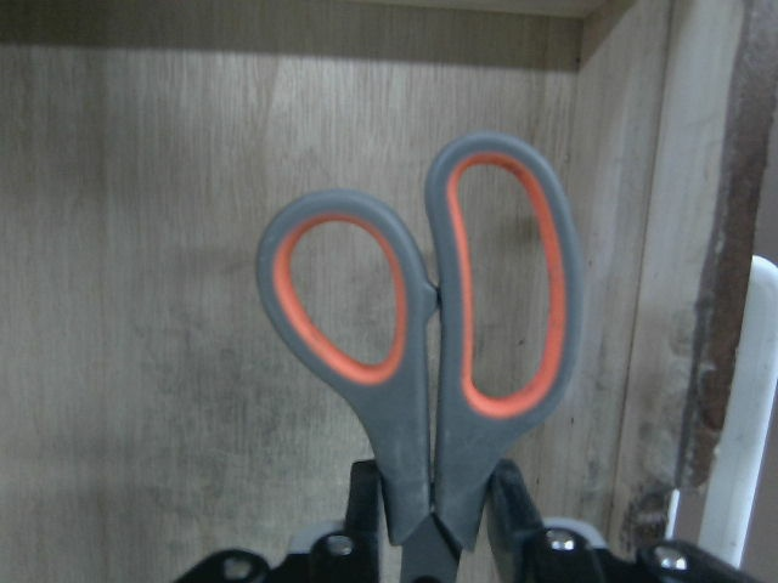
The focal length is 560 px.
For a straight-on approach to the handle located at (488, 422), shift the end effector 1 centimetre to the right and 3 centimetres up.
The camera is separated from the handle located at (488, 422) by 14 centimetres.
